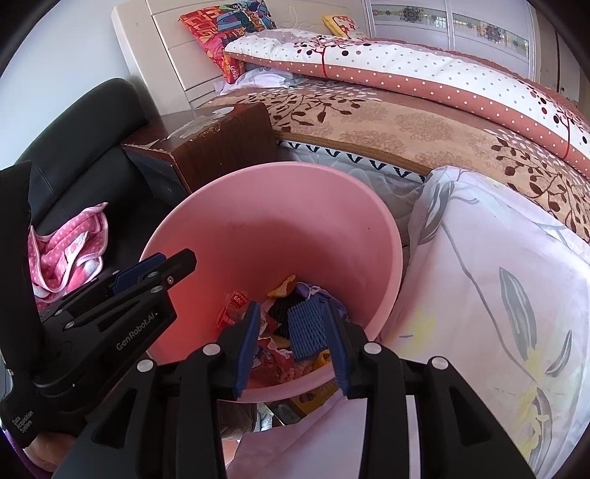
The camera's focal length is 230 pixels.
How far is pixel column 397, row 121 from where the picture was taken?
305 millimeters, roughly.
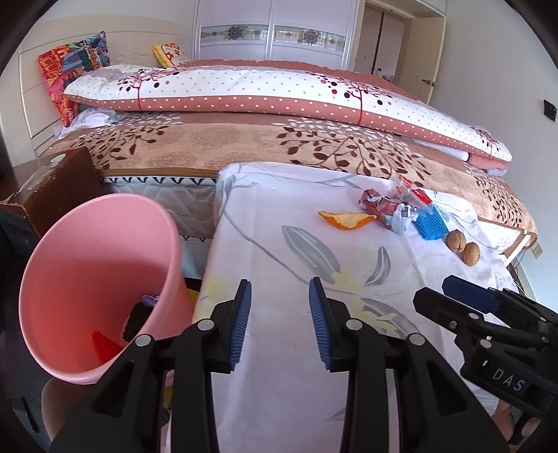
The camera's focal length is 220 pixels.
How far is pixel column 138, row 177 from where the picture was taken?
343 millimeters, roughly.
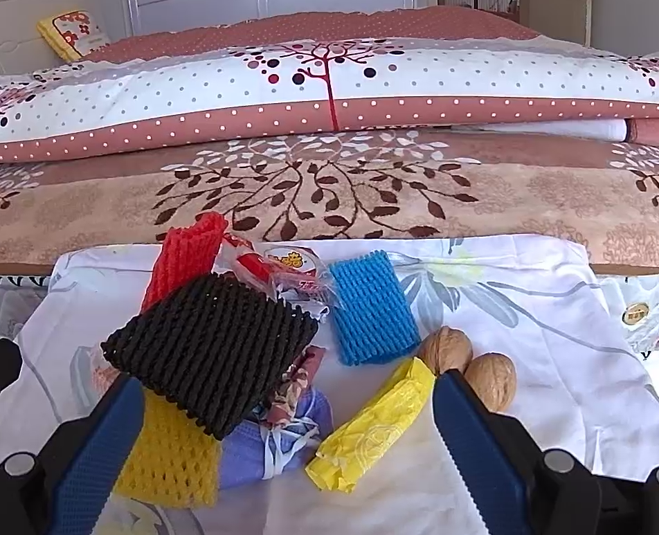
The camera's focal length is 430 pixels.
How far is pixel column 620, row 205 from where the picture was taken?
423 millimeters, roughly.
